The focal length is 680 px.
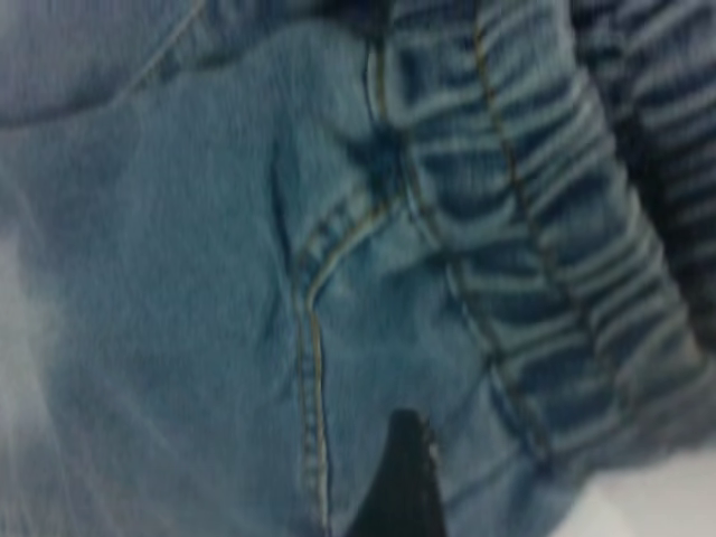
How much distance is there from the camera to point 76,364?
0.287m

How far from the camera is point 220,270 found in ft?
0.720

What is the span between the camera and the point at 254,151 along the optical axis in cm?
18.7

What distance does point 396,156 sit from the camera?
145 mm

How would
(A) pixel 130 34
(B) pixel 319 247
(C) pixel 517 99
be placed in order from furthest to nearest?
(A) pixel 130 34 → (B) pixel 319 247 → (C) pixel 517 99

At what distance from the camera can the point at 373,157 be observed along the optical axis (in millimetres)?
149

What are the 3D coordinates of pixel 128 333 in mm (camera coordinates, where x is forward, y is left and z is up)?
(259, 85, -23)

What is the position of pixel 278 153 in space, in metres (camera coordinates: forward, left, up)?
(0.176, 0.019, 0.031)

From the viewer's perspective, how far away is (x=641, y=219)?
12.2cm

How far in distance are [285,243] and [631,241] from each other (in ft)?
0.301

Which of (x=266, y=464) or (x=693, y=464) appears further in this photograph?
(x=266, y=464)

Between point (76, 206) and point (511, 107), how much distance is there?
19.8 centimetres

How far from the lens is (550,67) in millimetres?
125

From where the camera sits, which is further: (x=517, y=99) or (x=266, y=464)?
(x=266, y=464)

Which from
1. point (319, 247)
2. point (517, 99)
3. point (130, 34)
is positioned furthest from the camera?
point (130, 34)

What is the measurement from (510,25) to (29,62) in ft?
0.752

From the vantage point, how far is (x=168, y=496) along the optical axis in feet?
0.834

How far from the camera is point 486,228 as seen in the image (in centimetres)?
13.7

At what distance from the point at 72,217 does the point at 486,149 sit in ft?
0.645

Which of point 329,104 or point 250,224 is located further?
point 250,224

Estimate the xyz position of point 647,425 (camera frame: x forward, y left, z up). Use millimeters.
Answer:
(129, -55, -28)

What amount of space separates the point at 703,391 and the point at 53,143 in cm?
24.8

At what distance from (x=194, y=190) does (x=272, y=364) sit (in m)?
0.061
